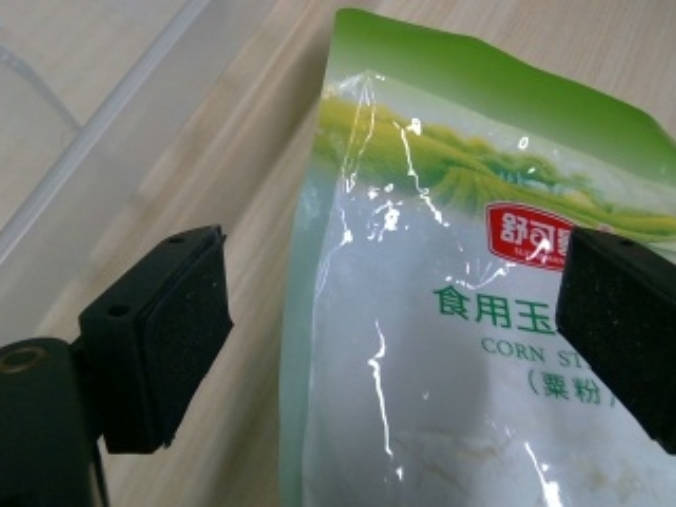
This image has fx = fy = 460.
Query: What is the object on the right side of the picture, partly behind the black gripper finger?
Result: It is a bag of corn starch.
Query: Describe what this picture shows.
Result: Two black gripper fingers are positioned over a shiny green and white package with Chinese writing, lying on a pale wood-grain surface beside a see-through plastic container.
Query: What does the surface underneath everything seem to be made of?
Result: Light wood or wood-look laminate
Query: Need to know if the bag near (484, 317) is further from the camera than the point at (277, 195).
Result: no
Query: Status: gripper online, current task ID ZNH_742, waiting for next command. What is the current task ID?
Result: The current task ID is ZNH_742.
